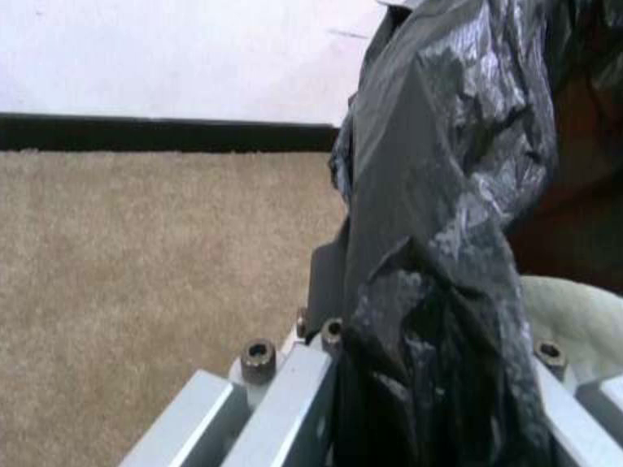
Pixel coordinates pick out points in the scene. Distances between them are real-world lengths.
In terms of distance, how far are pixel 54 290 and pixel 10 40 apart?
0.282 m

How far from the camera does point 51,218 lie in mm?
591

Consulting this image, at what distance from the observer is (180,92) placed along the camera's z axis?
2.285ft

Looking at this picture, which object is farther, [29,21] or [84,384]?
[29,21]

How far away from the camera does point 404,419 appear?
0.277 feet

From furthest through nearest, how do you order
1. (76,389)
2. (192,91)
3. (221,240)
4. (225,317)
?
(192,91), (221,240), (225,317), (76,389)

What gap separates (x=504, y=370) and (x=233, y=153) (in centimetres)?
73.8

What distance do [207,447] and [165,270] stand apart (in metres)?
0.531

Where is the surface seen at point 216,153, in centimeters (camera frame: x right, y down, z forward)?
(-17.7, -11.3, 76.5)

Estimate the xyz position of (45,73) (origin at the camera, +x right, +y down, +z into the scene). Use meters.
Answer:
(-0.396, -0.180, 0.618)

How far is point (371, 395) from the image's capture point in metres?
0.090

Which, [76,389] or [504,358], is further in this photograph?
[76,389]

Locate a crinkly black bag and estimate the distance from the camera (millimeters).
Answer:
(469,111), 103 millimeters

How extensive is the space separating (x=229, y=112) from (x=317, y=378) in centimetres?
69.8

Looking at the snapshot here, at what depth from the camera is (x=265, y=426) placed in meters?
0.079

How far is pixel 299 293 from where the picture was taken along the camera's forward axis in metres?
0.611

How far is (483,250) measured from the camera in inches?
3.18

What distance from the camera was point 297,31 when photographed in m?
0.704
